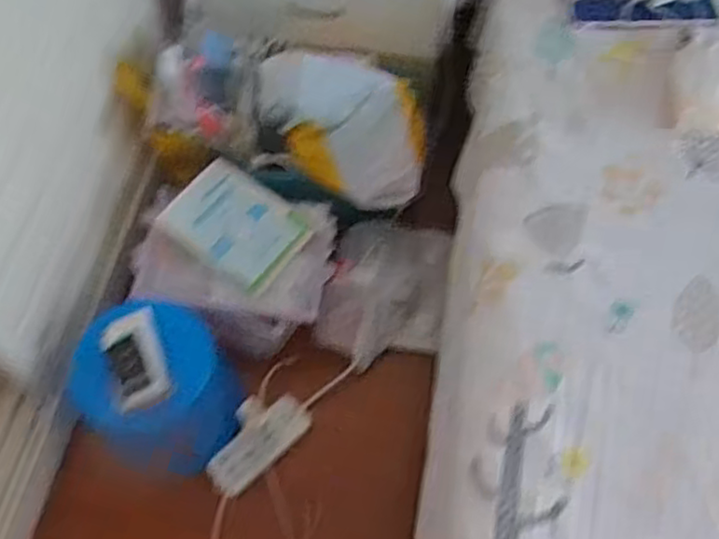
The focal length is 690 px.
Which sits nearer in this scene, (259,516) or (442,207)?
(259,516)

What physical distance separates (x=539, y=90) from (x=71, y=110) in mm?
765

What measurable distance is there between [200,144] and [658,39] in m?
0.789

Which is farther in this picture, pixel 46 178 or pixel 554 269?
pixel 46 178

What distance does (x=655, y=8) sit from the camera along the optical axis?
1155 millimetres

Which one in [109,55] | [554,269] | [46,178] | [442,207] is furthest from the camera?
[442,207]

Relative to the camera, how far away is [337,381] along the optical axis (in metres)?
1.279

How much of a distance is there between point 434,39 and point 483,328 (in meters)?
0.650

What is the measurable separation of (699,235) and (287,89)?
69.4 centimetres

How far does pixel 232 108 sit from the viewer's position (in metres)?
1.224

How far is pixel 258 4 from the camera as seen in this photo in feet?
4.253

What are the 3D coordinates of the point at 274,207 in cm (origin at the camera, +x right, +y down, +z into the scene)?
(-15.2, -11.1, 122.2)

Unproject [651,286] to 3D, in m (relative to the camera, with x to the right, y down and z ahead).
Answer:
(0.384, 0.023, 0.934)

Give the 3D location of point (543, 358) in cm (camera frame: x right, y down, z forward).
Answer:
(22.8, 11.1, 87.5)

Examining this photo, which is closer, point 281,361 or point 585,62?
point 585,62

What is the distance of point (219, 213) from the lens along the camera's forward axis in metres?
1.238

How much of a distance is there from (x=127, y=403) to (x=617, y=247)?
73.9 cm

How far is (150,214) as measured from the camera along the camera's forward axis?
1.264 meters

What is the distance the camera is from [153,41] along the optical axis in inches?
52.82

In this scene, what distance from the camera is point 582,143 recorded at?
1.023m

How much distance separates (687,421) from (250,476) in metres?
0.728

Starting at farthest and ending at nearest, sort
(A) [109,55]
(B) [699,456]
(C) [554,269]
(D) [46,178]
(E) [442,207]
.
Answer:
1. (E) [442,207]
2. (A) [109,55]
3. (D) [46,178]
4. (C) [554,269]
5. (B) [699,456]

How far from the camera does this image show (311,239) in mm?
1259
